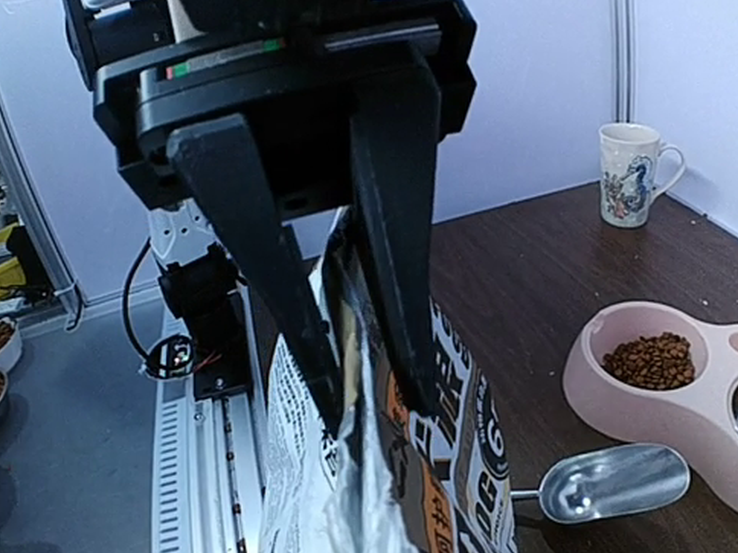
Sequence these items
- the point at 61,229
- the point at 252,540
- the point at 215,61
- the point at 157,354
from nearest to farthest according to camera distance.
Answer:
the point at 215,61
the point at 252,540
the point at 157,354
the point at 61,229

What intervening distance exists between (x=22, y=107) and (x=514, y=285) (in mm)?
726

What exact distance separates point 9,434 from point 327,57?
660 mm

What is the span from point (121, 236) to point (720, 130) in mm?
945

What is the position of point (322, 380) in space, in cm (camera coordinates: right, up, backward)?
(-1.0, -2.2, -10.8)

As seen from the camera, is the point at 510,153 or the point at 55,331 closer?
the point at 55,331

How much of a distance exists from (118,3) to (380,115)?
34.5 centimetres

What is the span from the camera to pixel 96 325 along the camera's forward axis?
28.05 inches

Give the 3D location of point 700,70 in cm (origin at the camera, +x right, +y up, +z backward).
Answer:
(52.0, 32.5, -65.4)

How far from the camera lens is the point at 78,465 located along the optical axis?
48.0 cm

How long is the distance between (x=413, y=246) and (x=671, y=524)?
38.1 centimetres

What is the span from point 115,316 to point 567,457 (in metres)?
0.652

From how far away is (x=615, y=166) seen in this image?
2.200 feet

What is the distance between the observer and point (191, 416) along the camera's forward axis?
529mm

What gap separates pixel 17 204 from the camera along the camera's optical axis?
0.644m

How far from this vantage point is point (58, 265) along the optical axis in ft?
2.334

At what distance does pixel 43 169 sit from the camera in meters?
0.647

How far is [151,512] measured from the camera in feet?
1.390

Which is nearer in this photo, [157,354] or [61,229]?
[157,354]

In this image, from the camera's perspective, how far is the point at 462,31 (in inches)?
4.97

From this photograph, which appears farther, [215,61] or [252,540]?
[252,540]

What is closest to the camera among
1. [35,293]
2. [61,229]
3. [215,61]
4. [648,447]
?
[215,61]

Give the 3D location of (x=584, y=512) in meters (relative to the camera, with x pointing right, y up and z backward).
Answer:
(0.162, -0.177, -0.338)
